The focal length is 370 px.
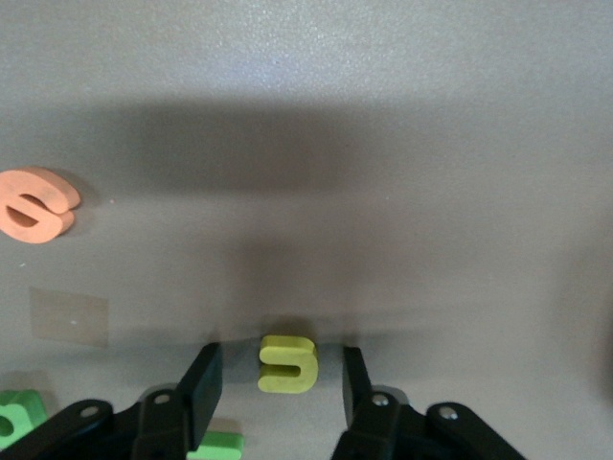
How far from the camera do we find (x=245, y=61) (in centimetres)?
11.8

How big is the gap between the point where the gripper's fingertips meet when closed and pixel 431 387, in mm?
66

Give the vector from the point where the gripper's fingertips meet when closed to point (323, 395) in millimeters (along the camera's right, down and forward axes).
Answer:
(17, 13, 0)

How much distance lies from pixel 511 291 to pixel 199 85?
0.14 meters

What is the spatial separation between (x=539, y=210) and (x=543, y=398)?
0.303 feet

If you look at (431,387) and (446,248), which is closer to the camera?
(446,248)

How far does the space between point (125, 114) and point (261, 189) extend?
0.166ft

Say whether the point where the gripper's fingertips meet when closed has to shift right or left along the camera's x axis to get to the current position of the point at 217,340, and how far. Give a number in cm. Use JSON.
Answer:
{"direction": "left", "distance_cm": 2.7}

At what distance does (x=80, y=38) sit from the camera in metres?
0.11

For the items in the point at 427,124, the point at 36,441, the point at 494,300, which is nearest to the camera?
the point at 36,441

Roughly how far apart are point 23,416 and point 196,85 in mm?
153

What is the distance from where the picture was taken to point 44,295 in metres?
0.14

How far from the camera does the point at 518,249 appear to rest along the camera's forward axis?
0.14m

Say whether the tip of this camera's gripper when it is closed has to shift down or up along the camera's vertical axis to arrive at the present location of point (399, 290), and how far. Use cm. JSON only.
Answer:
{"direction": "up", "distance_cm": 3.6}

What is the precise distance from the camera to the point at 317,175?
13.1cm

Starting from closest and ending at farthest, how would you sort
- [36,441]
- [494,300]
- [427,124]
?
[36,441] → [427,124] → [494,300]

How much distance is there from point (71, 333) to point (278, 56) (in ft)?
0.44

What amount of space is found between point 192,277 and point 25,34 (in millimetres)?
94

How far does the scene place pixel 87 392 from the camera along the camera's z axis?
15.9 centimetres

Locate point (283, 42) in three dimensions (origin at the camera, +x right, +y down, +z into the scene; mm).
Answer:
(-8, -60, 117)

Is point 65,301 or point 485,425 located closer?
point 485,425

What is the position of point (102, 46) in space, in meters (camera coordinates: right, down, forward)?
(-0.064, -0.058, 0.115)

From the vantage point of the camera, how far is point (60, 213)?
0.12 m

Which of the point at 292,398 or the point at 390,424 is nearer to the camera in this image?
the point at 390,424

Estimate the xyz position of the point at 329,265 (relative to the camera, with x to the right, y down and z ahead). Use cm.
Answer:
(0.8, 1.3, 14.3)

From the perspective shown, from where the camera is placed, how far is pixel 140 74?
0.12m

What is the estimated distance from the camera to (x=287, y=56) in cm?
11.8
